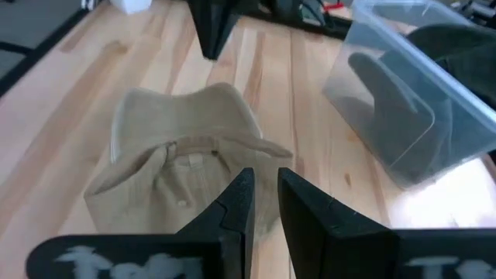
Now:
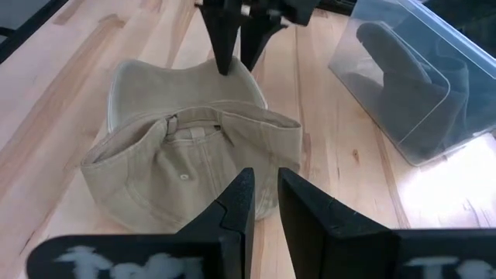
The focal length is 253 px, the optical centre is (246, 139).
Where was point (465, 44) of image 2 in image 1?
[445, 79]
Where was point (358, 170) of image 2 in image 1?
[350, 194]
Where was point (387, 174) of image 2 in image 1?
[378, 198]
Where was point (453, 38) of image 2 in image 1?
[435, 72]
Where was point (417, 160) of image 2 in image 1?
[406, 183]
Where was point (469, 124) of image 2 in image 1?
[454, 151]
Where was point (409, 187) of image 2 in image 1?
[399, 210]
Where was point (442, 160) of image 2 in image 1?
[431, 183]
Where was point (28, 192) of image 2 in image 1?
[31, 219]
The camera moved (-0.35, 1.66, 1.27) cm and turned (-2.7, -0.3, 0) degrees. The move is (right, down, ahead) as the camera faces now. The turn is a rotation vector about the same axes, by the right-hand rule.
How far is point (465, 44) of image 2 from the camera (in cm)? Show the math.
In image 1: (445, 79)
Lens distortion: small
Without the rotation = (445, 79) rotated by (2.7, 0.3, 0) degrees = (450, 66)
Parallax in y = 66 - 44 = 22 px
Pixels from centre = 66 - 139 = -73 px
Depth = (focal length * move down - pixels from centre * move ahead) / parallax = (253 * 1.66 - (-73) * 1.27) / 22 = (419.98 - (-92.71)) / 22 = 512.69 / 22 = 23.3 cm
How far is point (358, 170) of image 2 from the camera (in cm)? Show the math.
In image 1: (350, 194)
Lens distortion: small
Without the rotation = (350, 194) rotated by (2.7, 0.3, 0) degrees = (351, 182)
Parallax in y = 182 - 170 = 12 px
Pixels from centre = 182 - 139 = 43 px
Depth = (focal length * move down - pixels from centre * move ahead) / parallax = (253 * 1.66 - 43 * 1.27) / 12 = (419.98 - 54.61) / 12 = 365.37 / 12 = 30.4 cm
